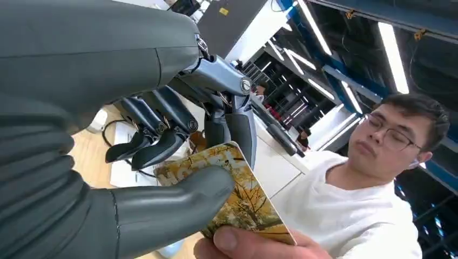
What is the distance between the camera and the surface at [374, 178]? I need it in inches. Round it. Number only. -> 21
Would you say the surface at [418, 135] lies more than 40 inches from where the camera is? (Y/N) -> N
Distance between the surface at [414, 145] and the surface at [335, 243] please
I need it in inches. Round it. Number only. -> 10
Where along the depth axis is the surface at [343, 224], counting from the camera? I need it in inches. Round it. Number only. -> 20
How far does the camera sit from the surface at [331, 213]? I need it in inches. Round it. Number only. -> 21
Depth to the surface at [192, 145], please. I need it in inches. Round it. Number only. -> 23
Tell me the distance between the surface at [418, 135] and the surface at [192, 145]. I need it in inches. Round it. Number only. -> 19
